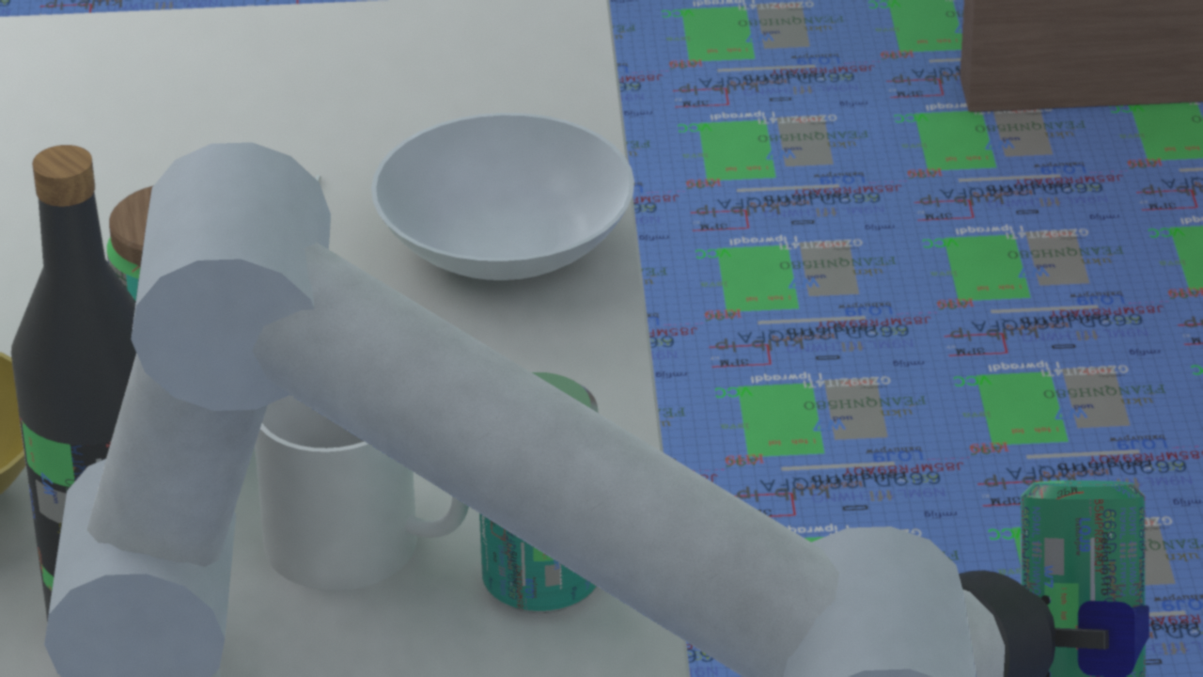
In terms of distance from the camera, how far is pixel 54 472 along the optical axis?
1.928 meters

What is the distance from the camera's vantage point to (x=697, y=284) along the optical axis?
3.736 m

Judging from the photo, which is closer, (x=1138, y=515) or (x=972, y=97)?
(x=1138, y=515)

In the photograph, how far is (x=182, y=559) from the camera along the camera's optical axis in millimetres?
1776

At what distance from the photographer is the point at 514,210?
233.4 centimetres

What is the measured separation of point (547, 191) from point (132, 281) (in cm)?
36.2

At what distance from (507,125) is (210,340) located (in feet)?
2.286

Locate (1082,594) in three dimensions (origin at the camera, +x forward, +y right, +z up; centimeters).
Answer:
(182.2, 23.7, -12.6)

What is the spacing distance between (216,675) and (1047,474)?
1.741 meters

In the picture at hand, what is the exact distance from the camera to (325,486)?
2003 millimetres

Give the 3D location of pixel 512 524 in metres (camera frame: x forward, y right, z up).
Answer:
(1.651, -0.040, -0.083)

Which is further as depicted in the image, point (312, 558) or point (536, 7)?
point (536, 7)

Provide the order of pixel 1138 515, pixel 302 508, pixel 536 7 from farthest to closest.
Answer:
pixel 536 7 → pixel 302 508 → pixel 1138 515

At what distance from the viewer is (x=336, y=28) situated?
2.518m

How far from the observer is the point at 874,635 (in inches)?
62.00

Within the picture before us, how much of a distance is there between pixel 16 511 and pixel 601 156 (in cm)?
45.2

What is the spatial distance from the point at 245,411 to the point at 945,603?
0.348 metres

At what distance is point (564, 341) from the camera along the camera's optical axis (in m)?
2.229

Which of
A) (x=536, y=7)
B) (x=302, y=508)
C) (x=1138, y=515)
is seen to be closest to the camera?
(x=1138, y=515)

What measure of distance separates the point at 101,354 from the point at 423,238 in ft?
1.453

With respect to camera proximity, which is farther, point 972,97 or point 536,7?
point 972,97

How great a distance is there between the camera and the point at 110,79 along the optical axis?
2.470m

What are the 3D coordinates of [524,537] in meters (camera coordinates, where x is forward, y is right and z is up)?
(1.652, -0.034, -0.089)
